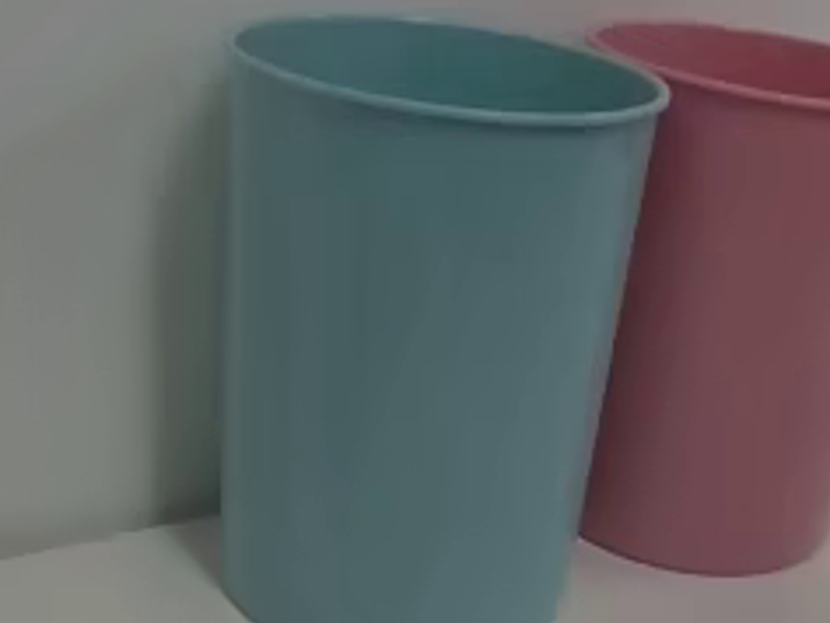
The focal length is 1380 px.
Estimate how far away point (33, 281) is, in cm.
53.5
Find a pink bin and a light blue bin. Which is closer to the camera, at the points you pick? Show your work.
Pink bin: at (775, 222), depth ≈ 56.4 cm
Light blue bin: at (425, 285), depth ≈ 46.7 cm
Compare the depths: 46.7 < 56.4
Closer: light blue bin
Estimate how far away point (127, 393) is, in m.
0.579
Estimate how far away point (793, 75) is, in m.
0.684
